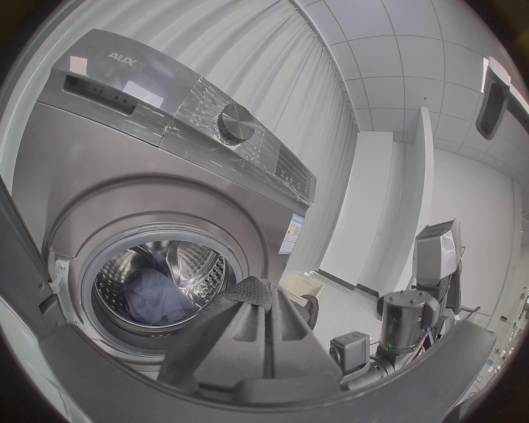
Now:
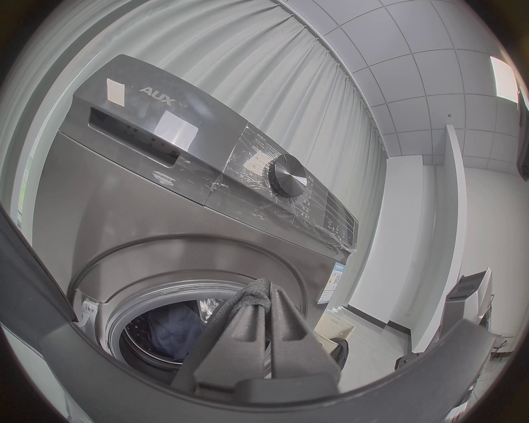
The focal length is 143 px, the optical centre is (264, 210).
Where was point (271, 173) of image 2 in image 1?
[219, 118]
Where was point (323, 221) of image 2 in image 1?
[276, 169]
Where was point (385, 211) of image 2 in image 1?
[353, 181]
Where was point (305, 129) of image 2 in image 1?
[274, 96]
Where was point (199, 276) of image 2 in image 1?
[157, 217]
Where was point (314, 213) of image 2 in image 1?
[265, 160]
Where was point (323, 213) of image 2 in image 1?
[275, 161]
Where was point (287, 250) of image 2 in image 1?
[240, 193]
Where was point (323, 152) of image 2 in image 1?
[292, 119]
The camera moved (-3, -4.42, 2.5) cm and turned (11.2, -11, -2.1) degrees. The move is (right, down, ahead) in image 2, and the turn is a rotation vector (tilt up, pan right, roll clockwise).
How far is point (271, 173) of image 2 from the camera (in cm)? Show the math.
Match in image 1: (219, 118)
Lens distortion: too large to triangulate
Depth by eye ≈ 17.5 cm
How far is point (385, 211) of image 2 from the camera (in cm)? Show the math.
Match in image 1: (353, 181)
Lens distortion: too large to triangulate
Depth by eye ≈ 203.4 cm
